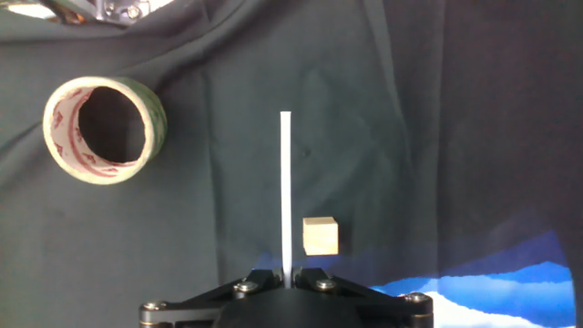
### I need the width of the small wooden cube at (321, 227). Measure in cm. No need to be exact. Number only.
3

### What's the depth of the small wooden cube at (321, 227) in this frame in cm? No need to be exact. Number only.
39

